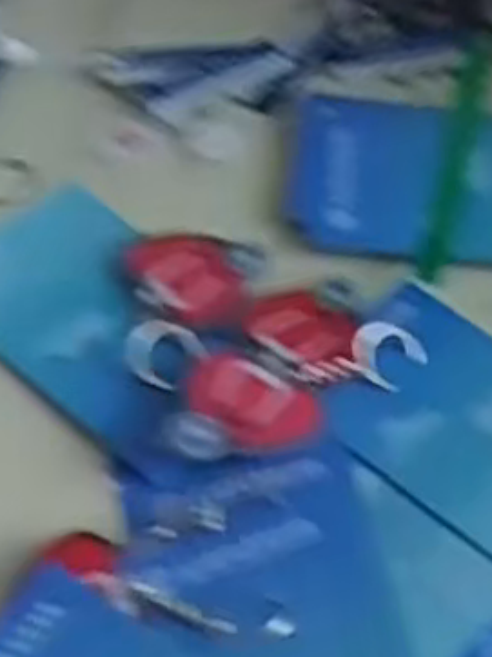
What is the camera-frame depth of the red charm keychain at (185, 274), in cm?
48.5
